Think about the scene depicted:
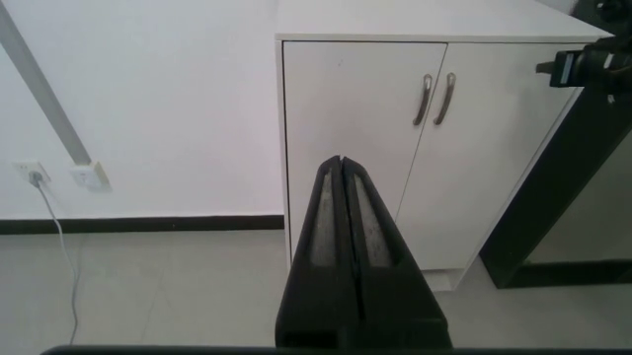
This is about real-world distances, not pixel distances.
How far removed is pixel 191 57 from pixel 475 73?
0.581 metres

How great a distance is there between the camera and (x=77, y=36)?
67.4cm

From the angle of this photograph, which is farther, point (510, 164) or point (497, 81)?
point (510, 164)

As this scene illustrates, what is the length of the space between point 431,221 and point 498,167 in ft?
0.616

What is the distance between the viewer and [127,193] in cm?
97.9

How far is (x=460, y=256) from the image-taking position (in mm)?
863

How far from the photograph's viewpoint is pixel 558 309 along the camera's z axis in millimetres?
979

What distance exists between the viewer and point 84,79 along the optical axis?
735 mm

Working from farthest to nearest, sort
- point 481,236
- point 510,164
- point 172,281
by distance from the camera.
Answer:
point 172,281 > point 481,236 > point 510,164

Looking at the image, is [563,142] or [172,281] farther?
[172,281]

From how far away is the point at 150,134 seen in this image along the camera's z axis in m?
0.845

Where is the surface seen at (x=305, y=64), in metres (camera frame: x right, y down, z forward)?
(-0.014, -0.168, 0.462)

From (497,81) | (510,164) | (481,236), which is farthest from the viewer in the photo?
(481,236)

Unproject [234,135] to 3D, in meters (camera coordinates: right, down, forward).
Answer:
(-0.216, -0.124, 0.863)

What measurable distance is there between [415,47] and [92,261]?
1103mm

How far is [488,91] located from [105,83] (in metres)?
0.804

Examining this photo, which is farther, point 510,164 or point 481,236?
point 481,236

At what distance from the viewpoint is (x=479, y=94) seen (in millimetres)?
525

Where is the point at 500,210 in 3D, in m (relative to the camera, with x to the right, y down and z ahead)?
(0.422, 0.065, 0.733)

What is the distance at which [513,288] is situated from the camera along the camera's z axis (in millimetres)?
1019

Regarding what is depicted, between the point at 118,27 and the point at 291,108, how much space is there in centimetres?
45.6

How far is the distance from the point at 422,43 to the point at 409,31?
0.026m

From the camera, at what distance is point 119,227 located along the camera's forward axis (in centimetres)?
106.2
